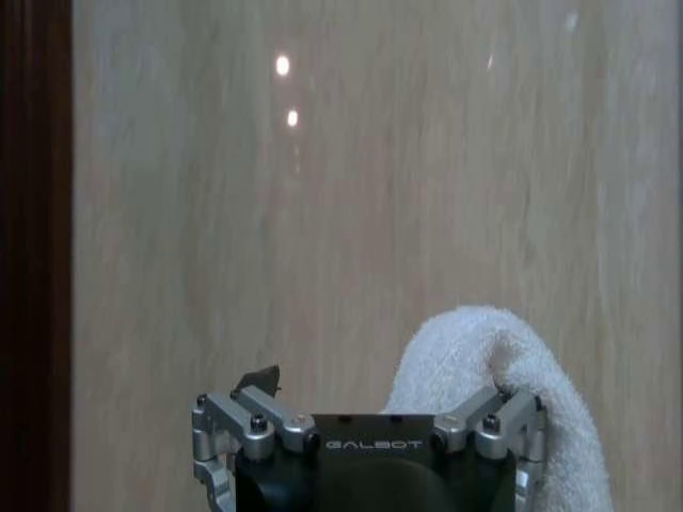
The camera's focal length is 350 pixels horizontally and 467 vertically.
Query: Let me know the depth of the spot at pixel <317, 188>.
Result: 30.6 centimeters
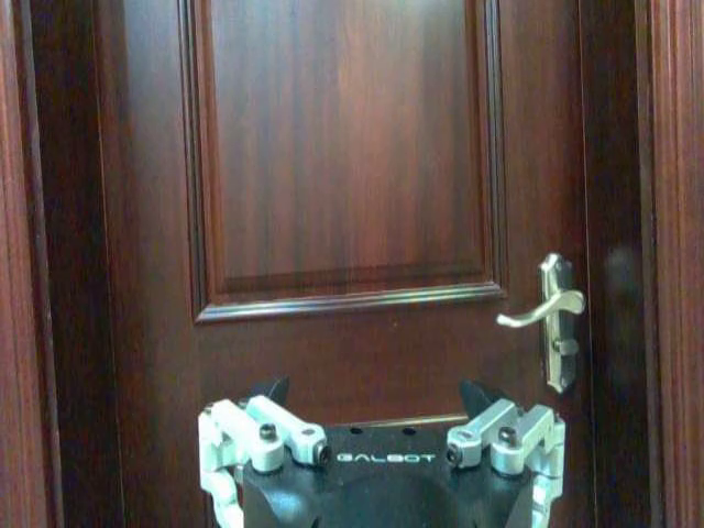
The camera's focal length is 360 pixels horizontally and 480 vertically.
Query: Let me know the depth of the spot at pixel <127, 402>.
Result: 53.6 centimeters
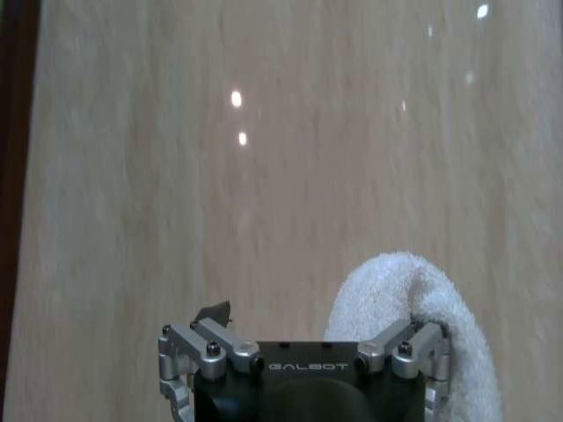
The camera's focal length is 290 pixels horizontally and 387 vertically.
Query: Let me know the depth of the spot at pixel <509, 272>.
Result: 24.8 centimeters
